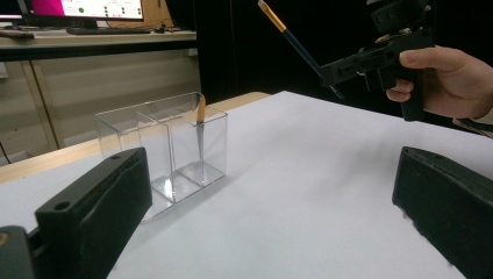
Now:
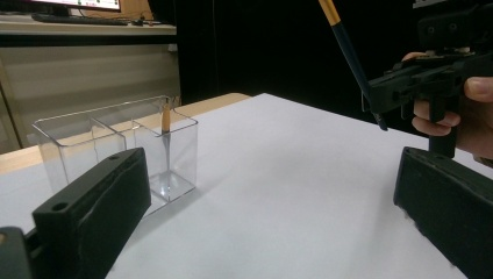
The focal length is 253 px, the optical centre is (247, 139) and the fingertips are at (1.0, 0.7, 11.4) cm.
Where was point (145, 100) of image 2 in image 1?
[179, 97]
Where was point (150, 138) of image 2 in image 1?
[187, 128]
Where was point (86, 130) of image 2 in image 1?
[134, 123]
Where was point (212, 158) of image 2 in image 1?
[240, 149]
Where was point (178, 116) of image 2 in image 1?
[209, 110]
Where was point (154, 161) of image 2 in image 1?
[190, 149]
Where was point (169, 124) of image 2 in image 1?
[203, 115]
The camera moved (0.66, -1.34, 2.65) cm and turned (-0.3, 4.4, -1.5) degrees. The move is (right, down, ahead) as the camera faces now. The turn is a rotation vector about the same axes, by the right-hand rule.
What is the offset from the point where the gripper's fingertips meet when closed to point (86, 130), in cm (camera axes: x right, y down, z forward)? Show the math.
In image 1: (134, 123)
Lens distortion: small
With the camera's turn undone = (134, 123) rotated by (0.3, -4.4, 1.5) degrees = (110, 118)
Shift in x = 110 − 86 = 24 px
Pixels from centre = 110 − 247 = -137 px
Depth = (focal length × move right − pixels from centre × move ahead) ÷ shift = (253 × 0.66 − (-137) × 2.65) ÷ 24 = (166.98 − (-363.05)) ÷ 24 = 530.03 ÷ 24 = 22.1 cm
Right of the camera ≈ -14.2 cm
Down from the camera ≈ -0.7 cm
Offset = (right, down, depth) − fingertips = (-14.2, -0.7, 22.1) − (1.0, 0.7, 11.4) = (-15.2, -1.4, 10.7) cm
Would closing now pinch that exact spot? no
